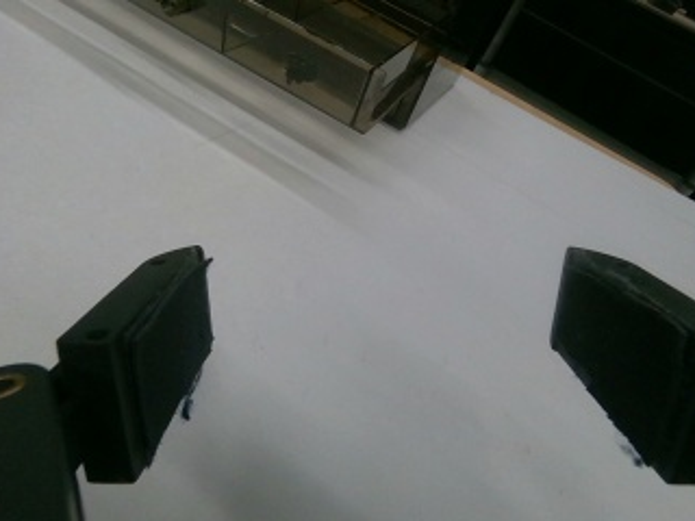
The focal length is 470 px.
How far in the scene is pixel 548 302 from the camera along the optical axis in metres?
0.226

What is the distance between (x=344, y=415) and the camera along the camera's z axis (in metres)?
0.147

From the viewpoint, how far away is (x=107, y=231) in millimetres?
163

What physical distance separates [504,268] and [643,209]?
18.3cm

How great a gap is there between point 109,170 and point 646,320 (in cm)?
18.3

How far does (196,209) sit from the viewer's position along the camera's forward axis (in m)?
0.185

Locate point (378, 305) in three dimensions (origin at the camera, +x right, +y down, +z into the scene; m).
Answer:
(0.012, 0.017, 0.184)

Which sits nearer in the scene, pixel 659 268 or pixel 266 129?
pixel 266 129

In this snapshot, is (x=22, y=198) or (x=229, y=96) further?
(x=229, y=96)

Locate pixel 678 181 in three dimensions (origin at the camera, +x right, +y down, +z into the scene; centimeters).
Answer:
(108.5, -26.0, 154.3)

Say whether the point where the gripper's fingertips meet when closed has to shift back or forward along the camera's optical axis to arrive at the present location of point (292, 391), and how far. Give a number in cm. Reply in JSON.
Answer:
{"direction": "forward", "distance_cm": 3.4}

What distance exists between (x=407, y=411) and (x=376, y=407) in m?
0.011

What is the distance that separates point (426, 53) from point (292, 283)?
5.99 inches

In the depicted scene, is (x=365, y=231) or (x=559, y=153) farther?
(x=559, y=153)

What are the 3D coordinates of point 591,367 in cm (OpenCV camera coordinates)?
(4.6, 2.0, 8.9)

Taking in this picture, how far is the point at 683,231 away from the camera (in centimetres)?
34.2

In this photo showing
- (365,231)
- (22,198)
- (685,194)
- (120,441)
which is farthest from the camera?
(685,194)

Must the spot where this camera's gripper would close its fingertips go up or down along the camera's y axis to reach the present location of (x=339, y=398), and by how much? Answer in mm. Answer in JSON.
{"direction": "down", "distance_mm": 38}

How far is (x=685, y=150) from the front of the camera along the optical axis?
1.511 meters

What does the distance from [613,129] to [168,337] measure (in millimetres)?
1812

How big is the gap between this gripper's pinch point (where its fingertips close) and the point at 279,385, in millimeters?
55

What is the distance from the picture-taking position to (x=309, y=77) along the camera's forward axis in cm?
20.7

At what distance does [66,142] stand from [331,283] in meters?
0.120

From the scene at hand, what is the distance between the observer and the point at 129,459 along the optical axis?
0.221ft

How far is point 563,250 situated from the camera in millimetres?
262

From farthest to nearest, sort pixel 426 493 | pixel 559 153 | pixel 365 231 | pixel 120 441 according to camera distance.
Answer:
1. pixel 559 153
2. pixel 365 231
3. pixel 426 493
4. pixel 120 441

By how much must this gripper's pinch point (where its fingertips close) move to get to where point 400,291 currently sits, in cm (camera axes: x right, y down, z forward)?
(1.4, 0.6, 8.1)
